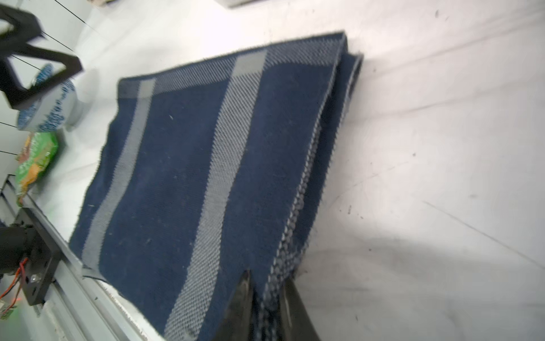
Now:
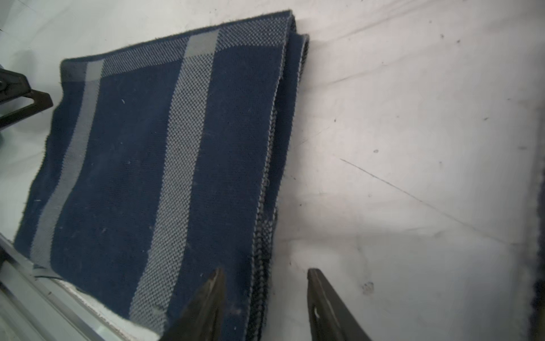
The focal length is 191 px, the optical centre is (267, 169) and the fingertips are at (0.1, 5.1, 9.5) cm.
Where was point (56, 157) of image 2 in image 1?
[109, 167]
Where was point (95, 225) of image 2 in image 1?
[141, 235]
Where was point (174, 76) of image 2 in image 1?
[221, 95]
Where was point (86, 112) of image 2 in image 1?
[137, 126]
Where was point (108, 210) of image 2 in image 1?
[153, 221]
